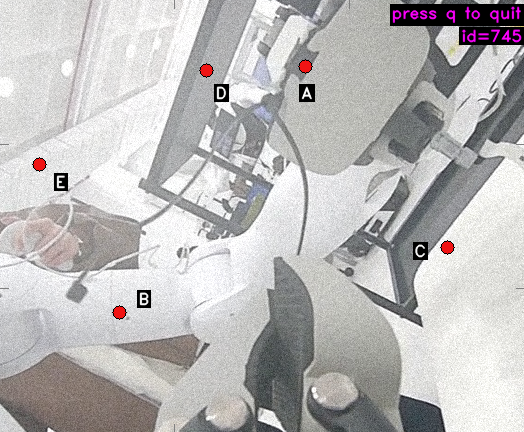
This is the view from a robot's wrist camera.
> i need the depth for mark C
56.6 cm
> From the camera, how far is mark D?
92.0 cm
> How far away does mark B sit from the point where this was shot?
50.9 cm
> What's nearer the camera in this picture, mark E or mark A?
Mark A
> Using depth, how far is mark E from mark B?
442.3 cm
